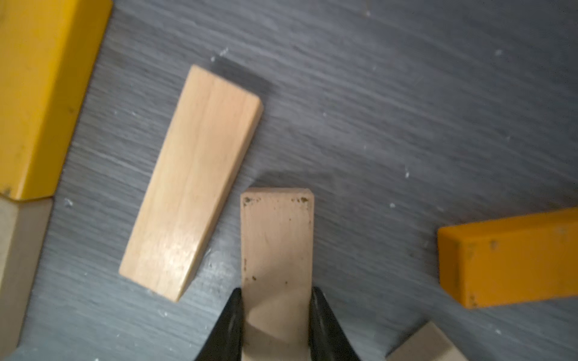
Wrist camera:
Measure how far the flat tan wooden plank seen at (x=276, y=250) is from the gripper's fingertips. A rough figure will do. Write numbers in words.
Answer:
Three centimetres
